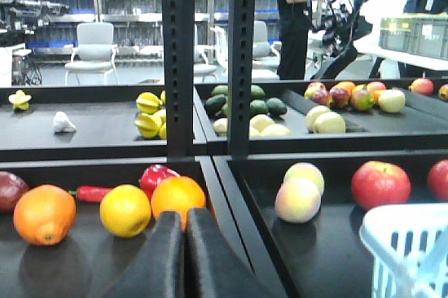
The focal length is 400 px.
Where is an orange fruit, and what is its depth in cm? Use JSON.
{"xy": [45, 210], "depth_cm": 62.2}
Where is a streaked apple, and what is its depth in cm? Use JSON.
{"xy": [391, 102], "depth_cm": 138.9}
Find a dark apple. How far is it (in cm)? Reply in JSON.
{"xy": [380, 183], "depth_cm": 70.4}
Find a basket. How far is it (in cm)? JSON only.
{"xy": [409, 238], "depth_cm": 44.8}
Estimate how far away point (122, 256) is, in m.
0.622
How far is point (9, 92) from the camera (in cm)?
153.8
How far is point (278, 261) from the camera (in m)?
0.537
